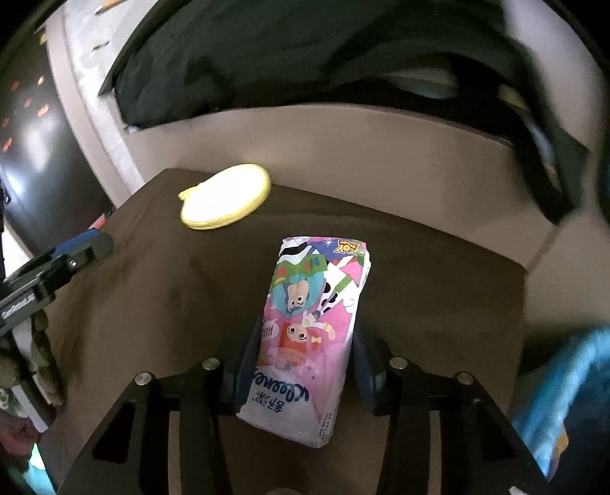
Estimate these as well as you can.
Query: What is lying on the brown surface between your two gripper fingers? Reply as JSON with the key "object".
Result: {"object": "pink cartoon-printed pack"}
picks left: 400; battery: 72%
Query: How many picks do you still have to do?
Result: 400 picks
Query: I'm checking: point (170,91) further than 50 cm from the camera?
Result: No
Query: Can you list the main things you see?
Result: Cartoon-printed pack, white-and-yellow oval item, brown surface, black fabric item, blue fuzzy item, gripper fingers, another gripper
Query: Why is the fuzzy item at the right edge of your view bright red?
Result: It isn't red; the fuzzy item at the right edge is blue.
